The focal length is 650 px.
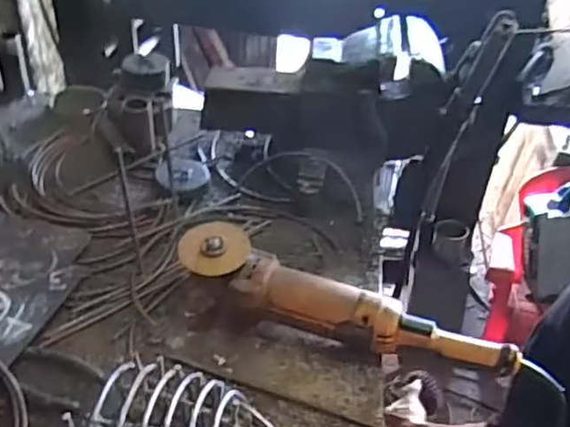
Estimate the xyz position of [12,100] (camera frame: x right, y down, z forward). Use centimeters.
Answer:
(-45.0, -18.2, 110.1)

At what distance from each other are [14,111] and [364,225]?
1.953ft

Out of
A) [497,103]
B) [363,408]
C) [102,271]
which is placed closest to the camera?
[363,408]

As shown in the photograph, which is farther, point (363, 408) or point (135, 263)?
point (135, 263)

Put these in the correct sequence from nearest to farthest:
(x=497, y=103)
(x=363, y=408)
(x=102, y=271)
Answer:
(x=363, y=408) → (x=102, y=271) → (x=497, y=103)

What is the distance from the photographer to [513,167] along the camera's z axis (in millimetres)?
2141

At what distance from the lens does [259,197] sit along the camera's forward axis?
932 millimetres

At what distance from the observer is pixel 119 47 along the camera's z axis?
165.4 cm

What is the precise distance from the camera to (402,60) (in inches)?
33.56

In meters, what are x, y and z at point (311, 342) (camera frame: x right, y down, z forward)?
(0.030, 0.148, 0.729)

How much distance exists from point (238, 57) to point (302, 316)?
201.3cm

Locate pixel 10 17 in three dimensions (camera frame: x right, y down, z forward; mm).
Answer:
(-723, -505, 1775)

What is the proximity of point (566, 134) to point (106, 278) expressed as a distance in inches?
57.19

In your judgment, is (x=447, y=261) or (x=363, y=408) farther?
(x=447, y=261)

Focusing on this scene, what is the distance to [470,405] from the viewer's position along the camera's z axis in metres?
1.689

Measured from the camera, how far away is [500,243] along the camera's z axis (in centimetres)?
188.4

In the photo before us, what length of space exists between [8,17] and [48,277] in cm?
123.9

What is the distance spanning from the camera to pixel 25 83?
110.8 cm

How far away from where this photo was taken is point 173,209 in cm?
88.6

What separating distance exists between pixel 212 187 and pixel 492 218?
4.941ft

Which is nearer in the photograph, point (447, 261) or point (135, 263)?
point (135, 263)

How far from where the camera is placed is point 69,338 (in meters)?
0.716

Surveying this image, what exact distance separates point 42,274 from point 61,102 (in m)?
0.414
